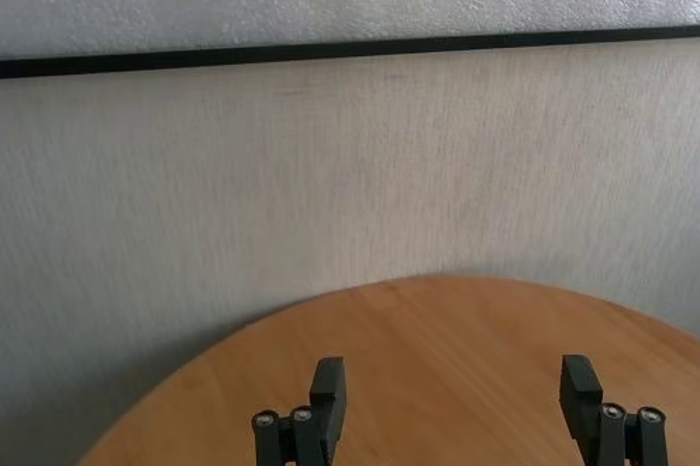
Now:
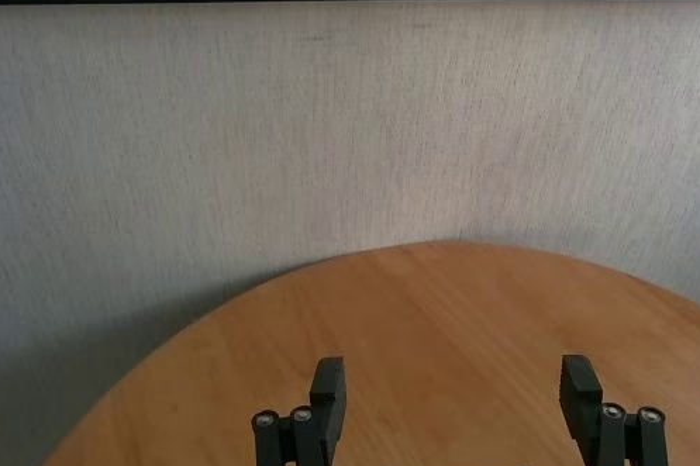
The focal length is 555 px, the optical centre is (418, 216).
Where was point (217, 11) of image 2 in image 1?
[203, 74]
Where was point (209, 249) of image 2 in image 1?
[201, 293]
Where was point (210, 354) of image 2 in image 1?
[203, 393]
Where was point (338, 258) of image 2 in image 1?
[325, 296]
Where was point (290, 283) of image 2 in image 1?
[280, 322]
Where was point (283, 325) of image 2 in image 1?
[273, 363]
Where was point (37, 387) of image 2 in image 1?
[36, 435]
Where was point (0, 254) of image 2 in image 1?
[2, 305]
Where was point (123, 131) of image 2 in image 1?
[118, 186]
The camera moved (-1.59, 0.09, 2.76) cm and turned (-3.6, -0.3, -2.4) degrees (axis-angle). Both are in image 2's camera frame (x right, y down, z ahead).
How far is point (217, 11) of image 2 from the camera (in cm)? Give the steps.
In image 1: (203, 74)
Lens distortion: small
With the camera's turn undone = (203, 74) rotated by (3.6, 0.3, 2.4) degrees = (209, 27)
Shift in y = 27 - 11 = 16 px
Pixels from centre = 27 - 216 = -189 px
Depth = (focal length * move down - pixels from centre * move ahead) / shift = (555 * 0.09 - (-189) * 2.76) / 16 = (49.95 - (-521.64)) / 16 = 571.59 / 16 = 35.7 cm
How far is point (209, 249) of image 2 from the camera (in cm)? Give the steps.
In image 1: (201, 293)
Lens distortion: small
With the camera's turn undone = (201, 293) rotated by (3.6, 0.3, 2.4) degrees = (203, 249)
Shift in x = 203 - 209 = -6 px, too small to triangulate
Estimated depth: about 46.9 cm
